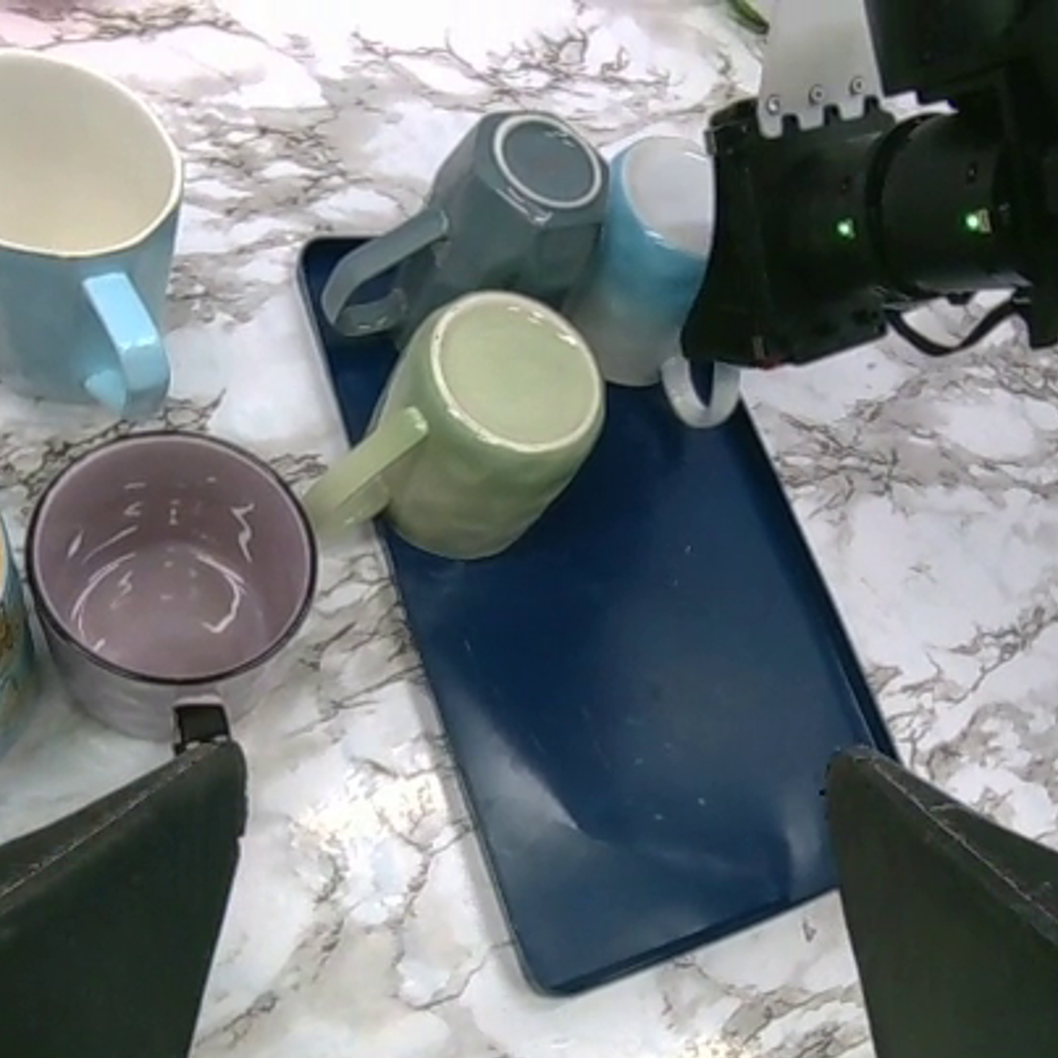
In the picture, would the purple cup be moved right or left to get to the green mug located at (492, 413)? Answer: right
Is the 20 cm opening of the gripper too small for the green mug located at (492, 413)? Answer: nope
Pretend the robot grabs the dark blue rectangular tray located at (649, 683) and brings it to the purple cup. Does the gripper carry it left or right in the frame? Answer: left
Tell me the move, in the camera's own directions (left/right, up/down, forward/back), that brings the blue mug located at (40, 171) to where the dark blue rectangular tray located at (649, 683) is. Answer: 22.1 cm right, 18.3 cm down, 12.7 cm forward
The gripper's maximum opening is 5 cm. Is the purple cup too wide to go between the fingers? Answer: yep
In the photo, compared with the blue mug located at (40, 171), is the purple cup down or up? Answer: down
